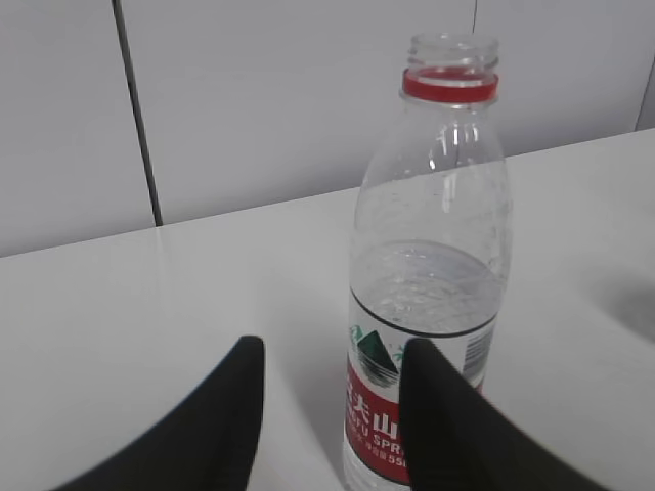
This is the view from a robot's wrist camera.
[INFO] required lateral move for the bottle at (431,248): Right
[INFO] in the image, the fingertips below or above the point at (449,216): Below
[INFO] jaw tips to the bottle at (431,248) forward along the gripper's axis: 62 millimetres
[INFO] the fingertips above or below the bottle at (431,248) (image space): Below
